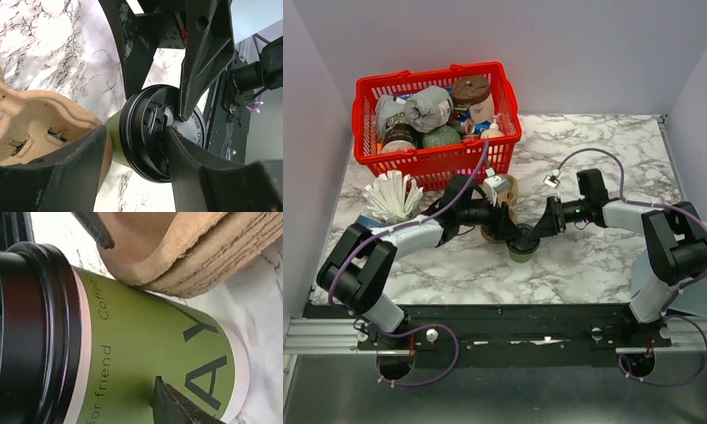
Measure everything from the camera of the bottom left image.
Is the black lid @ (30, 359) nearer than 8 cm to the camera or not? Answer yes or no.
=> no
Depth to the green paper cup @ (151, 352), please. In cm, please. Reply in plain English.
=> Around 15.2 cm.
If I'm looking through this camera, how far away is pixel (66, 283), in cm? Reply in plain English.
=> That's 13.6 cm.
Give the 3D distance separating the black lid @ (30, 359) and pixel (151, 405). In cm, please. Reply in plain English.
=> ~5.2 cm
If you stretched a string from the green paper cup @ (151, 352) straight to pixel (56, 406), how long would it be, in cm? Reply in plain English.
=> Around 4.4 cm.
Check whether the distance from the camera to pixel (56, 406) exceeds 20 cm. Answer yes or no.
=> no
